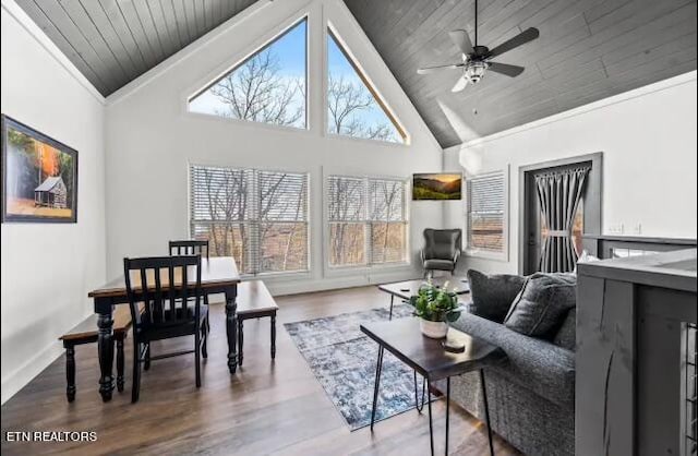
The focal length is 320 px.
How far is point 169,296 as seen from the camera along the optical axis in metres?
2.24

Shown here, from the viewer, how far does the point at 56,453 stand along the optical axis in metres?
1.68

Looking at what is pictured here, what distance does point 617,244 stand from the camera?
1506 millimetres

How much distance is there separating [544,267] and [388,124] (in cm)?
365

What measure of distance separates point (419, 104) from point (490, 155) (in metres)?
1.66

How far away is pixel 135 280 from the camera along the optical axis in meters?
2.51

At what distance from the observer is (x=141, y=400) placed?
2.14m

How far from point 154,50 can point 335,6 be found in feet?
10.1

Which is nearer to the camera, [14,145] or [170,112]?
[14,145]

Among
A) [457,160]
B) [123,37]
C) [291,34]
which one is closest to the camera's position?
[123,37]

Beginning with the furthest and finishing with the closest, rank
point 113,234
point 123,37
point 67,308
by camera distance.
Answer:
point 113,234
point 123,37
point 67,308

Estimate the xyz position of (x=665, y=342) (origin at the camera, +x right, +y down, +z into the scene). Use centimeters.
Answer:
(90, 32, 89)

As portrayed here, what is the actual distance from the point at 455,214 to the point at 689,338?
561cm

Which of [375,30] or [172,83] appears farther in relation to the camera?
[375,30]

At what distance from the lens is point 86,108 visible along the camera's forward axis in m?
3.44

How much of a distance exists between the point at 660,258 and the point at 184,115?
4.97 m

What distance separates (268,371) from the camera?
2.57 m

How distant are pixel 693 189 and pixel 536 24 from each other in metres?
4.01

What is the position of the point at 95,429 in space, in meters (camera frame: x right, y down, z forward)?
(-1.50, 1.19, 1.86)

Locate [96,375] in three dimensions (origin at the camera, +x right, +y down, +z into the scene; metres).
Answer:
(-1.97, 1.15, 2.46)

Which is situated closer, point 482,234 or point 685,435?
point 685,435

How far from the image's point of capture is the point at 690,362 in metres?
0.90

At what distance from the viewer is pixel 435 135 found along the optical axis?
21.0ft
